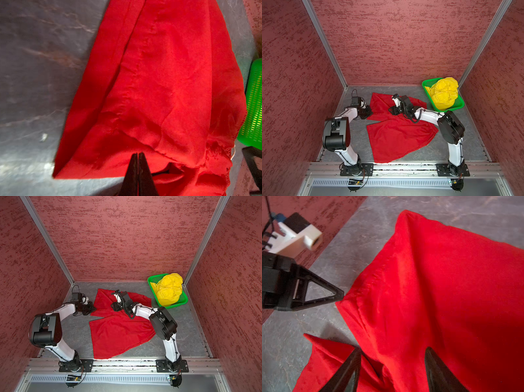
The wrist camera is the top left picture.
tool tip to the red shorts seen at 161,83:
8.3cm
